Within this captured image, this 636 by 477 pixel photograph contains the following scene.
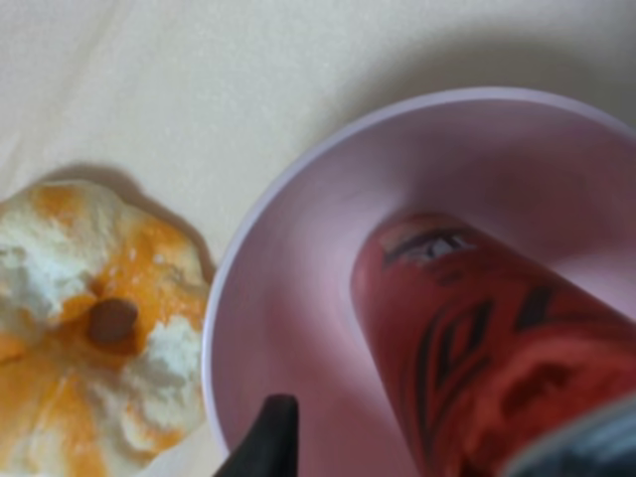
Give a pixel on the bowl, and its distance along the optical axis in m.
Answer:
(288, 268), 0.213 m

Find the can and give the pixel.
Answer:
(477,338)

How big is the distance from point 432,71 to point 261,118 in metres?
0.066

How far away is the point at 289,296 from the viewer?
0.218 metres

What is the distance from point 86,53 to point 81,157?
3.7cm

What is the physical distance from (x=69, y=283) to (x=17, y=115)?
0.220 ft

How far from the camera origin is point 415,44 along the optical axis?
0.223 meters

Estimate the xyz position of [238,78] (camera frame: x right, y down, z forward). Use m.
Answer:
(-0.031, -0.061, 0.222)

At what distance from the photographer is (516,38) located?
0.738 feet

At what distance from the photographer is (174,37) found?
218mm

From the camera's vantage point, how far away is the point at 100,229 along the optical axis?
0.682 feet

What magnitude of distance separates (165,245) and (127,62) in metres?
0.067

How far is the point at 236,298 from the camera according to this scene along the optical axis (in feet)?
0.586

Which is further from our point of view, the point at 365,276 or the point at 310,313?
the point at 310,313

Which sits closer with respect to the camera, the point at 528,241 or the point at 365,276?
the point at 365,276

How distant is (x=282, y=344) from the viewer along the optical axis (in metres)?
0.216

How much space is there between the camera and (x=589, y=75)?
0.753 feet

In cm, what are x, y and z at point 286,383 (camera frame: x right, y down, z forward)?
(-1.3, 5.0, 21.4)
